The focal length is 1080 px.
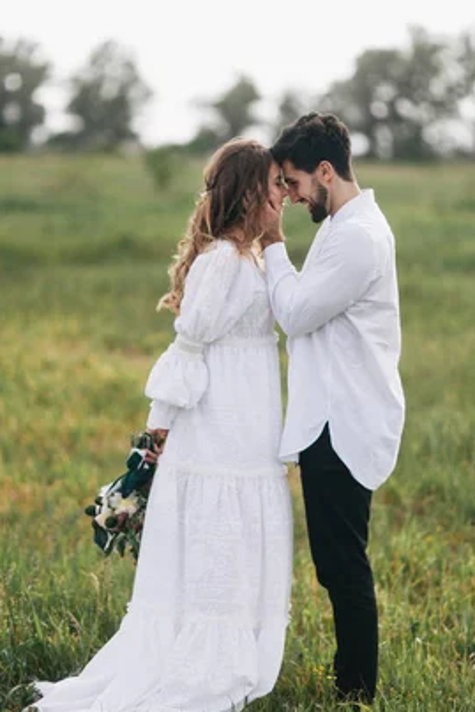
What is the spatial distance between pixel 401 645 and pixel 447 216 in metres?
22.5

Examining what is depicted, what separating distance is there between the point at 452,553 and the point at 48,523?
2.58 metres

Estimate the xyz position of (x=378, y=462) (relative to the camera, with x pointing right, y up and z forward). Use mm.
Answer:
(540, -404, 4133)

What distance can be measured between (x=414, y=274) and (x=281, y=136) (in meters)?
14.3

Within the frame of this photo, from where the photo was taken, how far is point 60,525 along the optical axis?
7.03m

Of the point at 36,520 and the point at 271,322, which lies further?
the point at 36,520

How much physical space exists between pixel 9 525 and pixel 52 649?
2.23 meters

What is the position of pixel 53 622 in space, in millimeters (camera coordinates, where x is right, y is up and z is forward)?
(-840, -1218, 4972)

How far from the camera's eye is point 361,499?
4.22 meters

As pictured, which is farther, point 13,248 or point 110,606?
point 13,248

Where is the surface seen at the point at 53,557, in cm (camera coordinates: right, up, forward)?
(-108, -118, 637)

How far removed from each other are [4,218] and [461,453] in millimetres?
19699

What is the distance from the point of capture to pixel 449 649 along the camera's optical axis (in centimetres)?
499

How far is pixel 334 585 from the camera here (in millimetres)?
4242

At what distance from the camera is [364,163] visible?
209 ft

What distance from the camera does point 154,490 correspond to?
4.40 m

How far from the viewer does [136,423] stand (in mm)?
9909

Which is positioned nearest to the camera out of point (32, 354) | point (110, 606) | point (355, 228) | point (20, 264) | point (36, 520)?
point (355, 228)

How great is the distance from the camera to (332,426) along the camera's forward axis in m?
4.12

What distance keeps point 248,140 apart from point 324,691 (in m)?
2.28

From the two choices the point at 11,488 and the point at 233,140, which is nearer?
the point at 233,140

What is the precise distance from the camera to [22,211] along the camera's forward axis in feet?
92.4

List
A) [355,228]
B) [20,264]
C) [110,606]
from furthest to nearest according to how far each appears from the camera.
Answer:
1. [20,264]
2. [110,606]
3. [355,228]
